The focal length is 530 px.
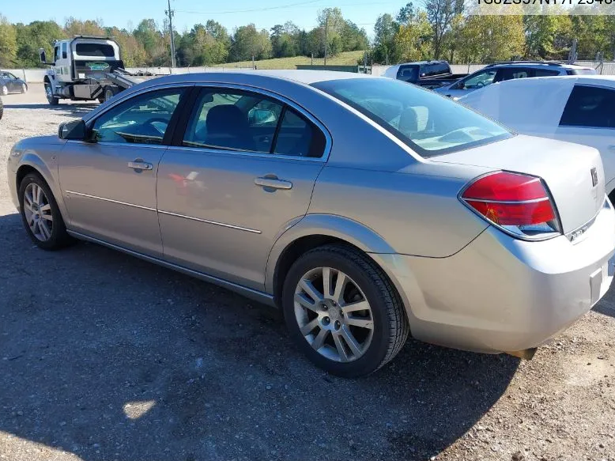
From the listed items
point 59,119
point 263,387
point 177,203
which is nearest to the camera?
point 263,387

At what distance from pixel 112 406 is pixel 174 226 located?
1.28 meters

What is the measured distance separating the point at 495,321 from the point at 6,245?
183 inches

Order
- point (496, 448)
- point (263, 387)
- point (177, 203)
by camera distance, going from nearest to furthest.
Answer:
point (496, 448) < point (263, 387) < point (177, 203)

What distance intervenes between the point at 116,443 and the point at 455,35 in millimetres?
51460

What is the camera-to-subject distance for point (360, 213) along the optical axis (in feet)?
8.84

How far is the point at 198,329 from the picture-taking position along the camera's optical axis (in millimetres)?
3557

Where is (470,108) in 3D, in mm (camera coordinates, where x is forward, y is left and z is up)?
(3715, -1158, 863)

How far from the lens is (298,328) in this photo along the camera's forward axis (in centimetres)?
312

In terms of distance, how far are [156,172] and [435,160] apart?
1968mm

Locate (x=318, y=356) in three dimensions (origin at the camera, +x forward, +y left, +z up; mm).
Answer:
(3048, -67, -724)

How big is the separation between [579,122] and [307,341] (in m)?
3.79

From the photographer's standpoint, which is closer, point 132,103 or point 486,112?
point 132,103

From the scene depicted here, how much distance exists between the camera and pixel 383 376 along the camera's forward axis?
3019 mm

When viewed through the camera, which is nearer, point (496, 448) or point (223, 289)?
point (496, 448)

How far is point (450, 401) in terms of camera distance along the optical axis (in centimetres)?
282

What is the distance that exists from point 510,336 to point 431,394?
64 centimetres

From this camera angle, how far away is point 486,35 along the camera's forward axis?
44705 millimetres

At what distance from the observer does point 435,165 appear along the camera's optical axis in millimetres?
2580

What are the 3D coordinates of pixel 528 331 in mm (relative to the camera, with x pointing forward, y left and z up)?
(2401, -1010, -462)

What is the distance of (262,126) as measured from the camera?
10.7 ft

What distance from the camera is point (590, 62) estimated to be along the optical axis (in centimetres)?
3113

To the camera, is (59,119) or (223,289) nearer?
(223,289)
